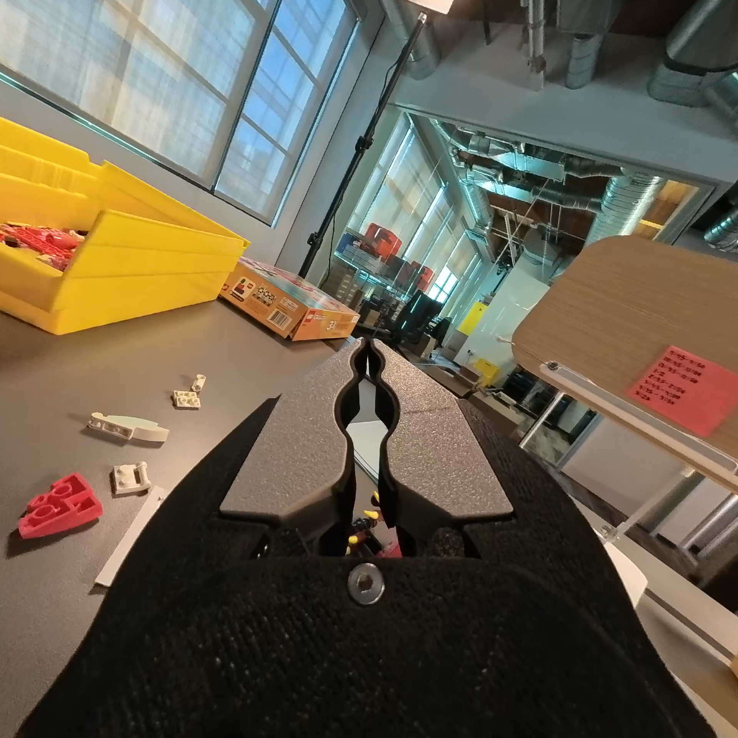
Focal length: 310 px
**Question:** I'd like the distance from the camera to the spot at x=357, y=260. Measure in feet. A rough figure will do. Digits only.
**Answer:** 12

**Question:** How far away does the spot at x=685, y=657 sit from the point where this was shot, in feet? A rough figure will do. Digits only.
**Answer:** 1

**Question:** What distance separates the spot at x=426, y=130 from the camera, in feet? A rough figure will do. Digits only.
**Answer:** 14

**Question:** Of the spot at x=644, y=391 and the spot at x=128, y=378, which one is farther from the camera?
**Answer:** spot at x=644, y=391

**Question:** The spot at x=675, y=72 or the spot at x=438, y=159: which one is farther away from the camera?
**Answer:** spot at x=438, y=159

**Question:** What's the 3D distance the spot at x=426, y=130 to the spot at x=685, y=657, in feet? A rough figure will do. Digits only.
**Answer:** 17

